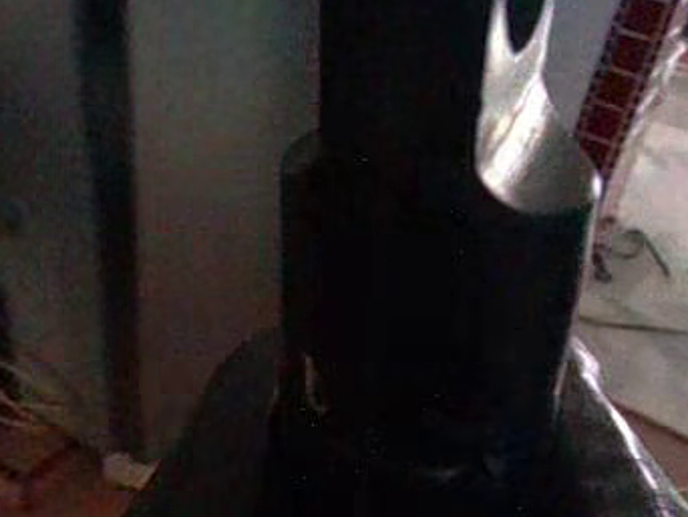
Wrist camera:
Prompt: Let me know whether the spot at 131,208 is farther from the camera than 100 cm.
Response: No.

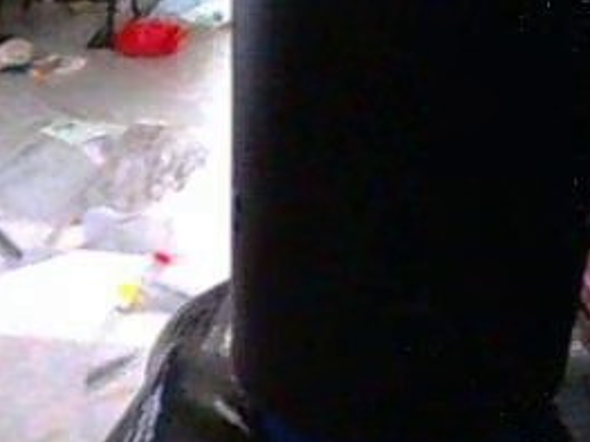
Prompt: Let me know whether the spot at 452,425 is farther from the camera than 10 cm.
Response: No.

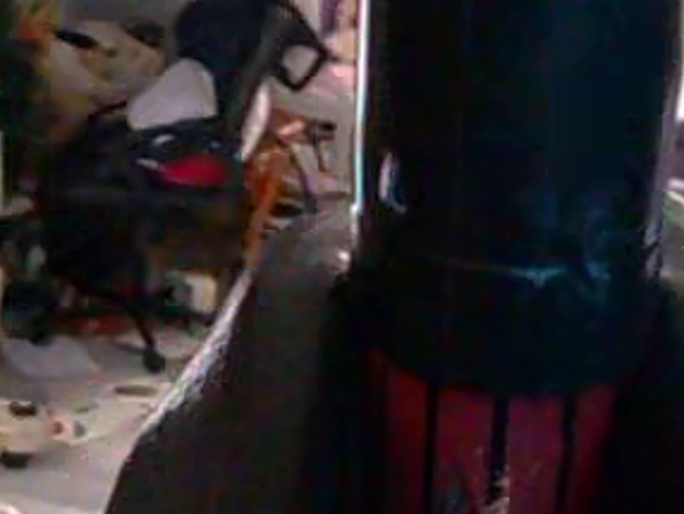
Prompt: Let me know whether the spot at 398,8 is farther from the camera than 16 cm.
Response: No.

